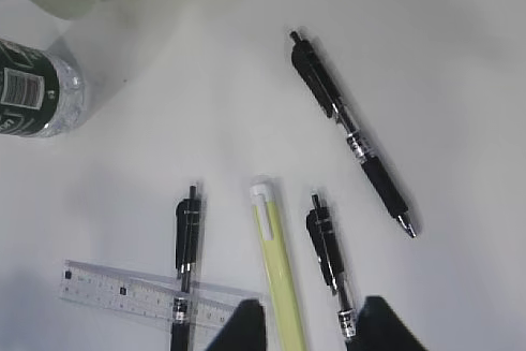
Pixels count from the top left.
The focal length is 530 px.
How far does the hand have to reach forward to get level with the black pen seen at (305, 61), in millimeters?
232mm
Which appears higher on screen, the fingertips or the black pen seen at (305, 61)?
the black pen seen at (305, 61)
